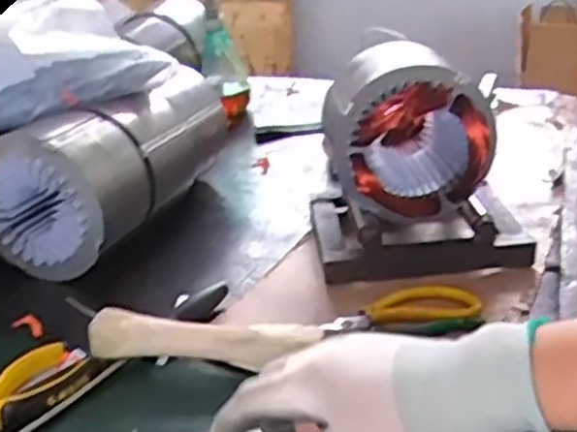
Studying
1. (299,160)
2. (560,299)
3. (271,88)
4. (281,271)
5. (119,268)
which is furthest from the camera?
(271,88)

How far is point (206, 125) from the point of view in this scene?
0.918 meters

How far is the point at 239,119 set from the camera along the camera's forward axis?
1.225 metres

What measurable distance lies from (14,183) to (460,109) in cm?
43.7

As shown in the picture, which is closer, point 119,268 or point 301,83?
point 119,268

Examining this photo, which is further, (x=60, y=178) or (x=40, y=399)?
(x=60, y=178)

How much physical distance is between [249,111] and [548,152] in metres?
0.506

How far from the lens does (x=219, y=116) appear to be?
94.9 centimetres

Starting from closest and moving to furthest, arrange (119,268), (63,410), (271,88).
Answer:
(63,410) → (119,268) → (271,88)

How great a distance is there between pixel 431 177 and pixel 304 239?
0.155 meters

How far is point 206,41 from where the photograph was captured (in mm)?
1177

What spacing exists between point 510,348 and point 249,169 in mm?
737

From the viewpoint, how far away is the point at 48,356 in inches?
23.38

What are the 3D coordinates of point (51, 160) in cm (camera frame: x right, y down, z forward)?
(-22.2, -5.2, 69.3)

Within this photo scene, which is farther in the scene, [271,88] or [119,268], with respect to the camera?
[271,88]

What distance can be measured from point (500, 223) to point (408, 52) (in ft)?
0.675

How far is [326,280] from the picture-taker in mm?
711

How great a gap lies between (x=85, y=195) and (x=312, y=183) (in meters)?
0.335

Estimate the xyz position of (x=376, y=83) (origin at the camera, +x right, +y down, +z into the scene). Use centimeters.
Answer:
(8.4, -12.6, 69.9)

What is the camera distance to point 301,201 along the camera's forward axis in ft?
3.064

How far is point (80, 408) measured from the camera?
55.1cm

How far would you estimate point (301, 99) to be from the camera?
1268mm

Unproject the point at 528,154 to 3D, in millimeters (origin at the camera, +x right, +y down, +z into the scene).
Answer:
(339, -87, 1037)
